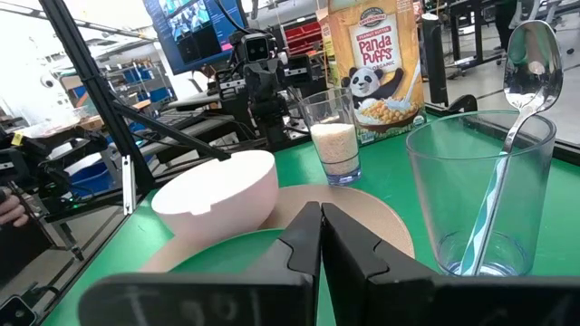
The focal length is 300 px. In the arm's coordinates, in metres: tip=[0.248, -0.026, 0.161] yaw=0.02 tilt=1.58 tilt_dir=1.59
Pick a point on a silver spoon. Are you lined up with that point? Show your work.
Silver spoon: pixel (527, 62)
Spot straight below the gripper: below the image
Error right in the image ≈ 0.143 m
Error up in the image ≈ 0.096 m
Image right, in the arm's axes = (cos(yaw), sin(yaw)) = (cos(0.02), sin(0.02)) = (1.000, 0.020)
Image up, in the arm's axes = (-sin(yaw), cos(yaw)) = (-0.020, 1.000)
Move = error right × image right + error up × image up = 0.143 × (1.000, 0.020) + 0.096 × (-0.020, 1.000) = (0.141, 0.099) m
New position = tip + move = (0.248, -0.026) + (0.141, 0.099) = (0.389, 0.073) m
Length of the move = √(0.141² + 0.099²) = 0.172 m
Lined up (within 0.02 m)? 0.172 ≥ 0.02, so no
